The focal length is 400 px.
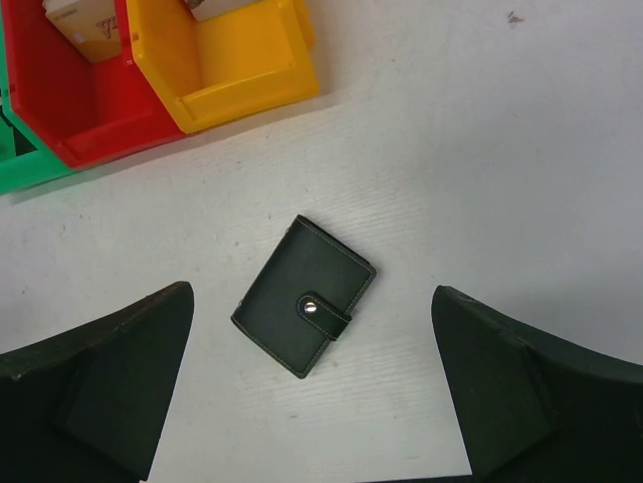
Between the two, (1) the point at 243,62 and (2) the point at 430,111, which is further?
(1) the point at 243,62

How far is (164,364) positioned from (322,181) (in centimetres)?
22.5

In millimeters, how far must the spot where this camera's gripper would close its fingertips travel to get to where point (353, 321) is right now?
170

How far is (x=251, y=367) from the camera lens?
13.13 inches

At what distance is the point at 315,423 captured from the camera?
316mm

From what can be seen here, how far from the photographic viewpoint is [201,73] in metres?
0.350

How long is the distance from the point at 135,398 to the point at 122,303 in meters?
0.307

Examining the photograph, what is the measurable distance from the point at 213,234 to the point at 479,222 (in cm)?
21.9

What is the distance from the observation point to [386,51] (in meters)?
0.311

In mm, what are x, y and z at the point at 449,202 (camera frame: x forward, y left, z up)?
(293, -97, 28)

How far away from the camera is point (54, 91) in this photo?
34.7 cm

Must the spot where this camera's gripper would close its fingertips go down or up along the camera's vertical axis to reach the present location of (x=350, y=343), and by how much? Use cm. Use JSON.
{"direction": "down", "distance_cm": 6.2}

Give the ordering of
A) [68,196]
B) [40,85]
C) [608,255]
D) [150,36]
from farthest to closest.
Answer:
[68,196] > [40,85] > [150,36] > [608,255]

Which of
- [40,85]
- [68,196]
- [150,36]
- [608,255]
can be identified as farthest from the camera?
[68,196]

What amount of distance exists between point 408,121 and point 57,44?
32.8 centimetres

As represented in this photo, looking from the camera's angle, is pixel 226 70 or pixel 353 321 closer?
pixel 353 321

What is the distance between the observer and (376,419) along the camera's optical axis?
303 mm

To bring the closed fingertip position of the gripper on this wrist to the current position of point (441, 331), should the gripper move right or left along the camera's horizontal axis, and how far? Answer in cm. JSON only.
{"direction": "right", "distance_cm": 4.5}

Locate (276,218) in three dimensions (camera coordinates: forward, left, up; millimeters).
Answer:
(332, 36, 18)

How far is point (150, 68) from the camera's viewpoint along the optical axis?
28.6 cm

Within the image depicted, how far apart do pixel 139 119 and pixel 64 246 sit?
170mm

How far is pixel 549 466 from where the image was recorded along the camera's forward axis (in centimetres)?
7.6

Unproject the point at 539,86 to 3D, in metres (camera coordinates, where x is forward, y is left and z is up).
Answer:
(0.279, -0.157, 0.110)

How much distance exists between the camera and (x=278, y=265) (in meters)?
0.311

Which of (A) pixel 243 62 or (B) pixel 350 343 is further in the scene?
(A) pixel 243 62

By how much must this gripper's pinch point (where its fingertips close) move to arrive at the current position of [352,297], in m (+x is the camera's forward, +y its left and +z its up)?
(0.144, -0.027, -0.024)

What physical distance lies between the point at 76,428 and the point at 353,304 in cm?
23.0
